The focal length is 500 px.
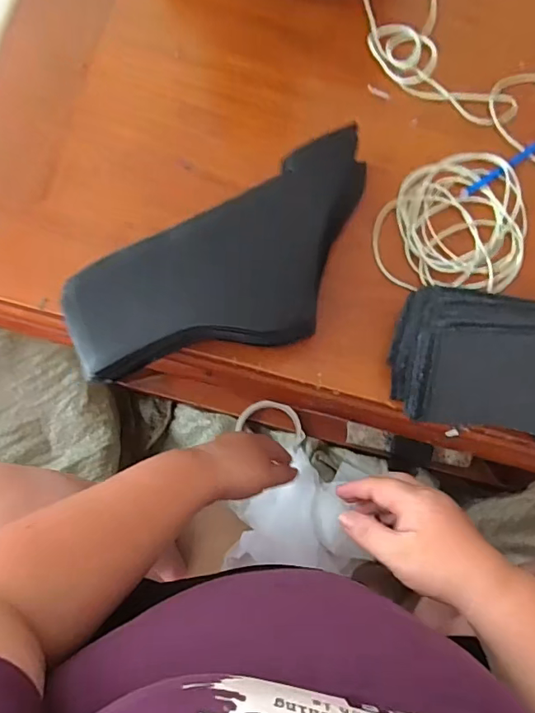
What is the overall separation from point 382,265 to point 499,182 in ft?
0.36

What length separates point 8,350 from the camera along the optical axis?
68.0cm

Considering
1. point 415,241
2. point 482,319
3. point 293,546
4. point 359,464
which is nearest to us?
point 482,319

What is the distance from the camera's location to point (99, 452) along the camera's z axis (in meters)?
0.67

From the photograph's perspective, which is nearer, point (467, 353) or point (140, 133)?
point (467, 353)

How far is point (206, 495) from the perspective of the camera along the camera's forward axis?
394 millimetres

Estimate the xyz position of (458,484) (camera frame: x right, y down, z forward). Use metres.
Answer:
(0.271, 0.183, 0.670)

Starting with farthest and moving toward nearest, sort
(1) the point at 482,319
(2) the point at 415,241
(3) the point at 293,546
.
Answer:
(3) the point at 293,546 > (2) the point at 415,241 > (1) the point at 482,319

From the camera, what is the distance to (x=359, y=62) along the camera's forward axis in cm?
43.5

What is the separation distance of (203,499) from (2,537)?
0.14 metres

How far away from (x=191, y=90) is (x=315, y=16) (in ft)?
0.38

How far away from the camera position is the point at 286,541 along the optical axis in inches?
23.03

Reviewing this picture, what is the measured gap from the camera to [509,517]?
618mm

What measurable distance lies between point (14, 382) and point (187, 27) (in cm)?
45.4

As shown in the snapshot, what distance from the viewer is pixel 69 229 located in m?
0.41

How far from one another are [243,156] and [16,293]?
202 millimetres

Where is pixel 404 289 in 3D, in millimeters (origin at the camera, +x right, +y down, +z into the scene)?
(102, -45, 378)

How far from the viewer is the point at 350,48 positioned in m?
0.44

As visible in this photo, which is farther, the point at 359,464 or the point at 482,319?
the point at 359,464

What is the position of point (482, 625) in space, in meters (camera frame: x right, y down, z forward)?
(0.138, 0.172, 0.287)

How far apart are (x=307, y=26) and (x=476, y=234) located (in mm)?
213

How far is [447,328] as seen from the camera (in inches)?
12.90

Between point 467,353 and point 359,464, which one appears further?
point 359,464
